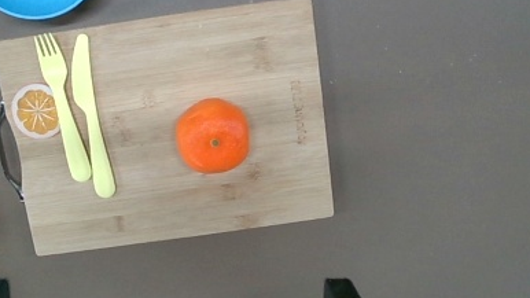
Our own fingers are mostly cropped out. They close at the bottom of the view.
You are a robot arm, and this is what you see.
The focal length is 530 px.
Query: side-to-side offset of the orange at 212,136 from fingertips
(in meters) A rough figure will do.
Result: right by 0.02
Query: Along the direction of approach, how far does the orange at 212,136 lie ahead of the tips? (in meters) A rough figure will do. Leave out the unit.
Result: 0.33
